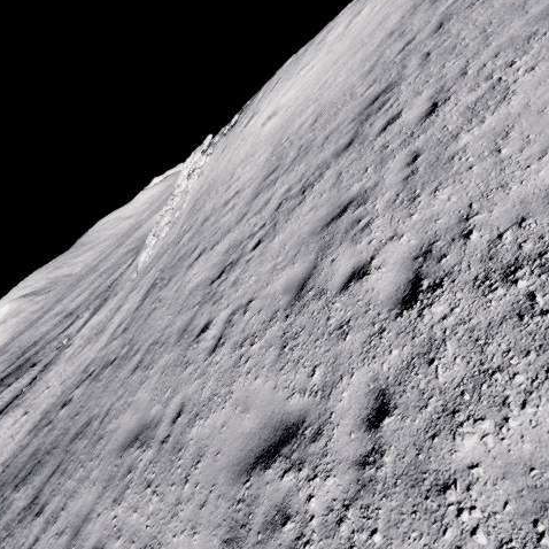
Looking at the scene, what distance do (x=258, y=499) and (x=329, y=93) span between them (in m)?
12.5

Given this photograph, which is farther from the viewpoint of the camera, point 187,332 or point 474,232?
point 187,332

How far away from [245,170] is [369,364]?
39.3 ft

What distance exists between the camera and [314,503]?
3.55 m

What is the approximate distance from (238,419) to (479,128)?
524 cm

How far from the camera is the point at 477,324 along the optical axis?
11.3 ft

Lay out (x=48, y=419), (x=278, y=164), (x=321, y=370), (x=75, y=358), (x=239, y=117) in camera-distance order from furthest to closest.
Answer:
(x=239, y=117), (x=75, y=358), (x=48, y=419), (x=278, y=164), (x=321, y=370)

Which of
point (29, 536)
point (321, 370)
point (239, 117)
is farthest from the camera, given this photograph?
point (239, 117)

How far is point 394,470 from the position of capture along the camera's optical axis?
10.5ft

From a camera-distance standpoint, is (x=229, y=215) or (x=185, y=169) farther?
(x=185, y=169)

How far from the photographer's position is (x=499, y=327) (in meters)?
3.28

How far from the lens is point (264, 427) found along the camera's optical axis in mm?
4658

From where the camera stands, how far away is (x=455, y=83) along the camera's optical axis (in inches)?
260

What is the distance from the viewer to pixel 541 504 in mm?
2445

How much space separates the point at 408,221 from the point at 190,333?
18.3 ft

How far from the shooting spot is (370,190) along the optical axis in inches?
254

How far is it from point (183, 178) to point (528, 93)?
72.1 ft

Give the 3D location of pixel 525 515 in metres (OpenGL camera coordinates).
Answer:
(1.49, -1.43, -2.47)

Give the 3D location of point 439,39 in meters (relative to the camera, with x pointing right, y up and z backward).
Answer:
(3.82, 5.52, -8.49)

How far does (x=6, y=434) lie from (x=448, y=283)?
78.4ft

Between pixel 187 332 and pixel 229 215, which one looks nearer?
pixel 187 332

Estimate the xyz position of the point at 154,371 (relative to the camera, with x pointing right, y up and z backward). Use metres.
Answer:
(-2.90, -2.29, -8.82)

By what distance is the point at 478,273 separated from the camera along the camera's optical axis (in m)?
3.76
